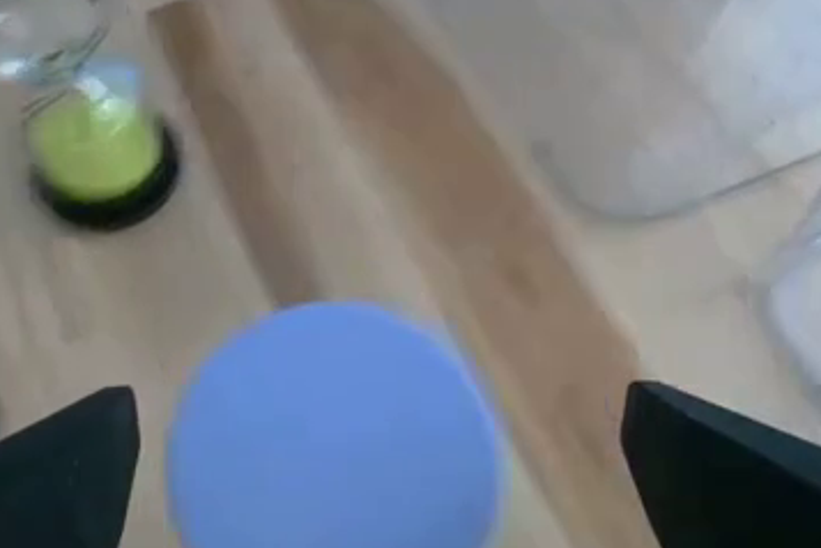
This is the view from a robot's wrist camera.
> How far is the lavender-capped sand timer @ (x=336, y=468) from where the picture was taken? Roughly is fine.
From the lens, the lavender-capped sand timer @ (x=336, y=468) is about 4 inches away.
